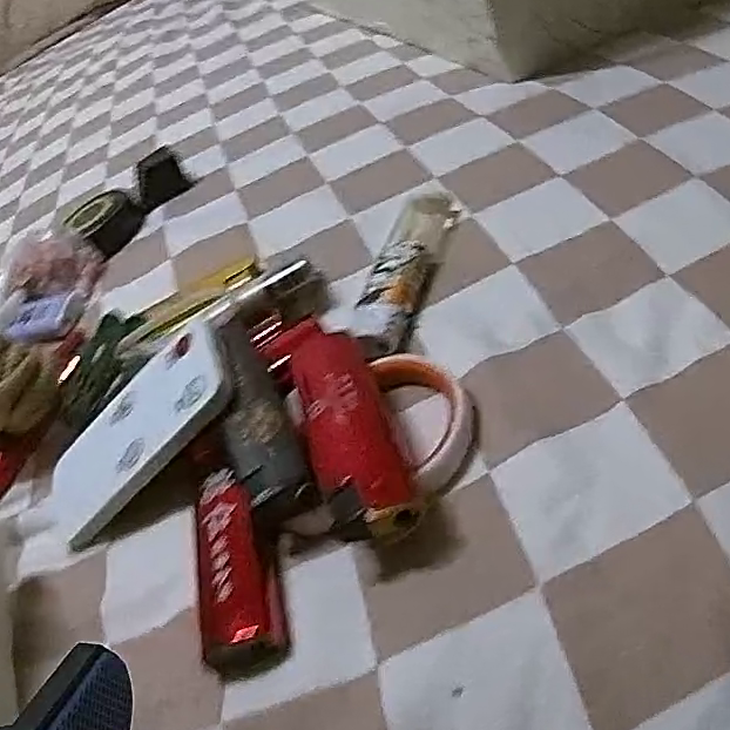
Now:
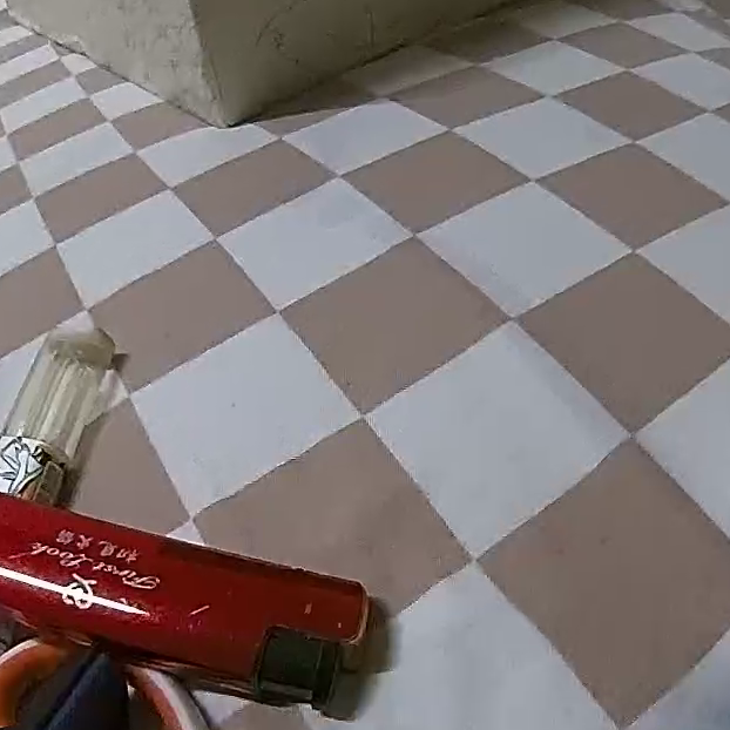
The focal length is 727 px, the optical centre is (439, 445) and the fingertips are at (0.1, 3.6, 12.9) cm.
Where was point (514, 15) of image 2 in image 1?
[709, 8]
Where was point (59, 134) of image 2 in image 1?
[387, 86]
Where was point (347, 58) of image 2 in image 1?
[594, 37]
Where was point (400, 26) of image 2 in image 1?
[630, 15]
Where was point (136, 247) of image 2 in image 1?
[465, 146]
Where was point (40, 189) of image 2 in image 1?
[384, 118]
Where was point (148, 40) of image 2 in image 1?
[449, 24]
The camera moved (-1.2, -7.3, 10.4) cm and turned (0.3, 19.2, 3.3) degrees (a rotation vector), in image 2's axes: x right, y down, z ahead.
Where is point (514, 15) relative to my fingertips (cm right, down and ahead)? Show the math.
Same point in image 1: (709, 8)
Lens distortion: too large to triangulate
Estimated depth ≈ 27.0 cm
Right of the camera ≈ 3.2 cm
Down from the camera ≈ -18.3 cm
From the fingertips = (right, down, depth) - fingertips = (3.2, -18.3, 27.0) - (0.1, 3.6, 12.9) = (3.1, -21.9, 14.1) cm
Would the fingertips close on that exact spot? no
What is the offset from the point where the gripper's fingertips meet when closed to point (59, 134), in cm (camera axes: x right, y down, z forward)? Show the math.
Same point in image 1: (387, 86)
Lens distortion: too large to triangulate
Estimated depth ≈ 23.9 cm
Right of the camera ≈ -15.0 cm
Down from the camera ≈ -12.3 cm
From the fingertips = (right, down, depth) - fingertips = (-15.0, -12.3, 23.9) - (0.1, 3.6, 12.9) = (-15.1, -15.9, 11.0) cm
Would the fingertips close on that exact spot? no
